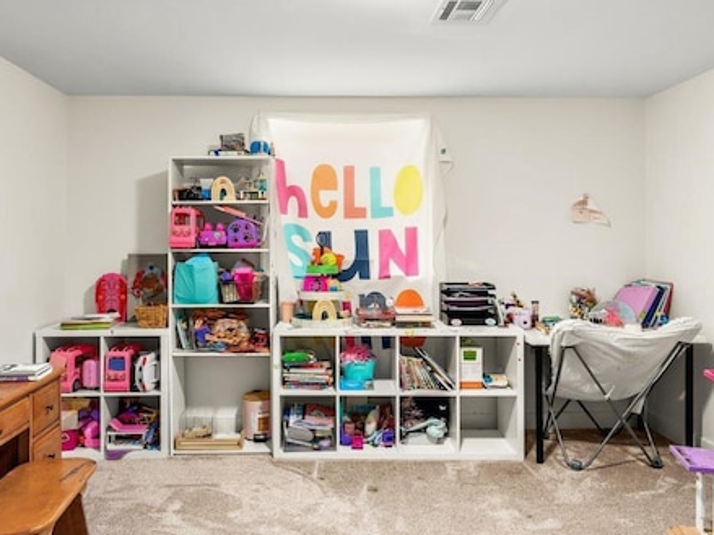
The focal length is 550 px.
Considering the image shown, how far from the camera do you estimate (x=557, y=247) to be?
4037 mm

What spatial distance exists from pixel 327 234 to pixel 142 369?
4.97ft

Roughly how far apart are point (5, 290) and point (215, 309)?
4.04 ft

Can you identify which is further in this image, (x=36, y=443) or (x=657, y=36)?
(x=657, y=36)

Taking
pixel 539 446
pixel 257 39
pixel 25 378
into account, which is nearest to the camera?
pixel 25 378

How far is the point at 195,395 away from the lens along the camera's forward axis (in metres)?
3.84

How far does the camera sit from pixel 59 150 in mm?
3645

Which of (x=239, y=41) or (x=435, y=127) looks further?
(x=435, y=127)

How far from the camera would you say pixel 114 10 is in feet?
7.82

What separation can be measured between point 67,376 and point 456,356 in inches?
95.4

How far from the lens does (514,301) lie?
3.92 metres

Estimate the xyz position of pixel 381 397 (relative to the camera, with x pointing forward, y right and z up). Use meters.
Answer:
(3.81, 0.16, -0.90)

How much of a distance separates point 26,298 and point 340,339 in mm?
1999

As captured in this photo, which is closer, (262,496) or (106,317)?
(262,496)

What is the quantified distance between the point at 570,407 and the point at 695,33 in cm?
252

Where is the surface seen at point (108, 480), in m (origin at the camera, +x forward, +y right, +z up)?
(3.04, -1.40, -1.20)

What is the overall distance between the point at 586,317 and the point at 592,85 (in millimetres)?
1563

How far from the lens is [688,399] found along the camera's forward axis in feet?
11.1

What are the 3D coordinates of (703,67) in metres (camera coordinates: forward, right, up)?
(3.35, 2.06, 1.20)

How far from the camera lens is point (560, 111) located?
4006mm

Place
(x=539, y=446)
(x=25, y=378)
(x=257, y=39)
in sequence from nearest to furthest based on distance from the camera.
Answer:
(x=25, y=378) → (x=257, y=39) → (x=539, y=446)

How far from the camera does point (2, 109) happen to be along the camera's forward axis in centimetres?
299

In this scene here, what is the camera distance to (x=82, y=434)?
3433mm
